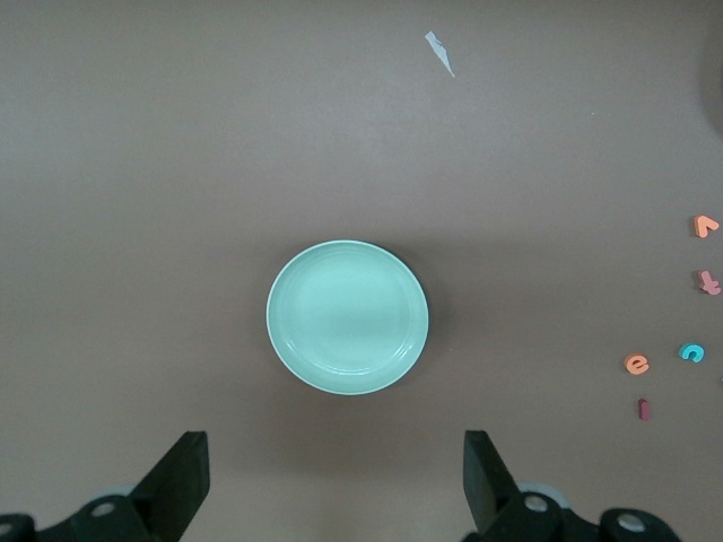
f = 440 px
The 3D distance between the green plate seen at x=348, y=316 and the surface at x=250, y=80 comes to 12 in.
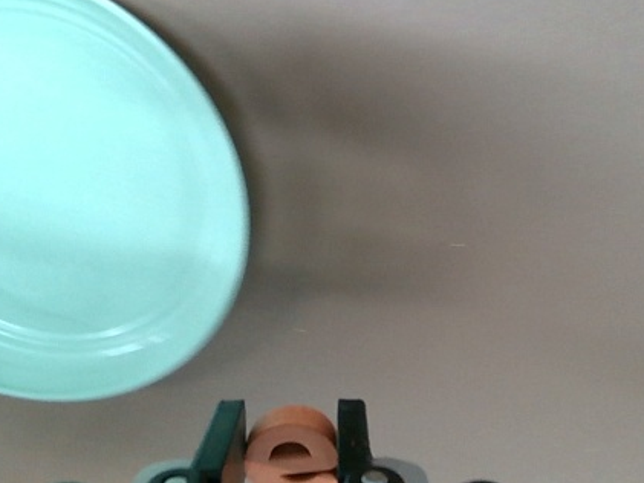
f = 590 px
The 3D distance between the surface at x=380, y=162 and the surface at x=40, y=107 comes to 6 in.
